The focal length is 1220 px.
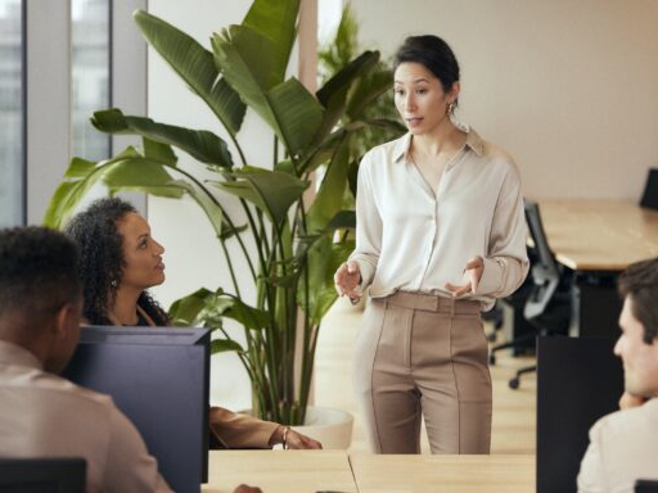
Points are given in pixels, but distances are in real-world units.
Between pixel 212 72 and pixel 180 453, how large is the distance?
2.38m

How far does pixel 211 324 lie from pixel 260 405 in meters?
0.51

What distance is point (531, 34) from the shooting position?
10.1 m

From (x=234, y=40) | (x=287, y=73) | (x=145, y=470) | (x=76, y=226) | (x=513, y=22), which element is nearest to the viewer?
(x=145, y=470)

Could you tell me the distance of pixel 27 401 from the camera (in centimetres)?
179

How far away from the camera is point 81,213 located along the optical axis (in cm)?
308

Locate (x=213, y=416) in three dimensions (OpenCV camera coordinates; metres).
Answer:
(-0.29, 0.43, 3.08)

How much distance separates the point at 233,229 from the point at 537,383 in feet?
8.34

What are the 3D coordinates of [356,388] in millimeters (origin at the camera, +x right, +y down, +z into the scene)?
(76, 391, 3367)

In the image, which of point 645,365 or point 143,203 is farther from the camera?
point 143,203

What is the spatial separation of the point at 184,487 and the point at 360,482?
0.52 m

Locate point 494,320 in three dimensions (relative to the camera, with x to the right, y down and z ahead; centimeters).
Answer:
(130, 58, 959)

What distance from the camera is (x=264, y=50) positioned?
4.11 m

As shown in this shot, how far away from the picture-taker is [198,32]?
490 cm

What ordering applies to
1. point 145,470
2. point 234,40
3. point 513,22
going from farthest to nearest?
point 513,22 → point 234,40 → point 145,470

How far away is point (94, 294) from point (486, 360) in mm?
1061

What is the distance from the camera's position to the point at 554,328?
6.97 metres

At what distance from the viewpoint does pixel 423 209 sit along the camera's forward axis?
3.31 m

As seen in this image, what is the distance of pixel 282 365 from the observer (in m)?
4.67

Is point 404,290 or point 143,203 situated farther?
point 143,203

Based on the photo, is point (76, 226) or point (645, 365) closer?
point (645, 365)

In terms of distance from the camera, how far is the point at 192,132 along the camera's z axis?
4.41 m

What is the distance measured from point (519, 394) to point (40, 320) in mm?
5587
